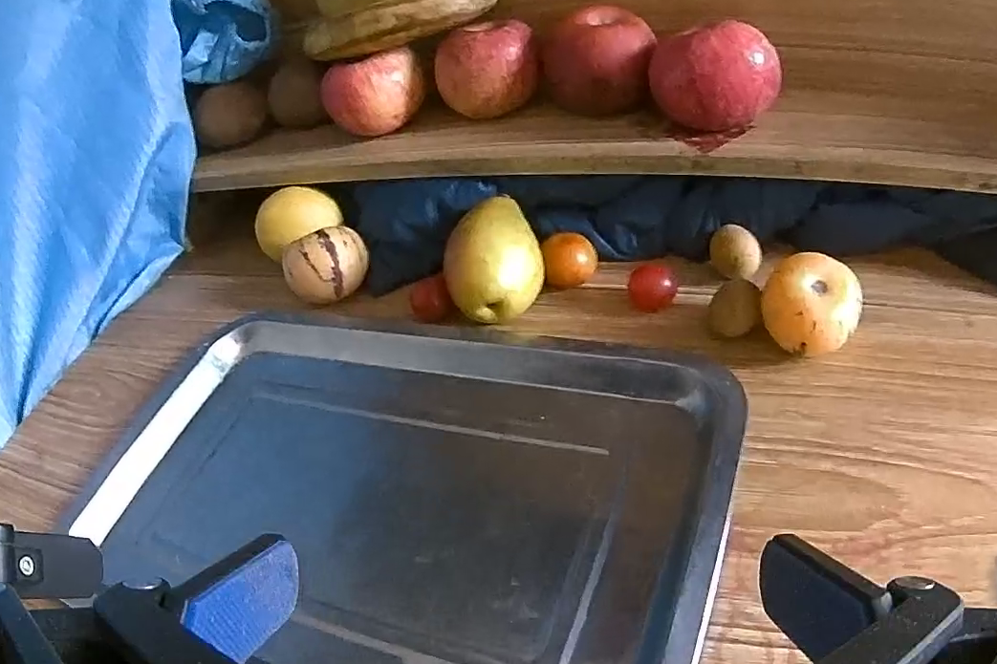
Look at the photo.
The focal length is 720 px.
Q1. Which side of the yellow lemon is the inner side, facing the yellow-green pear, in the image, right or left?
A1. right

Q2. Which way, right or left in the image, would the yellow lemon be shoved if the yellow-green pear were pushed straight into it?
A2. left

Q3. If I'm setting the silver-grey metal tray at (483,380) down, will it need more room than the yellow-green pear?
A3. yes

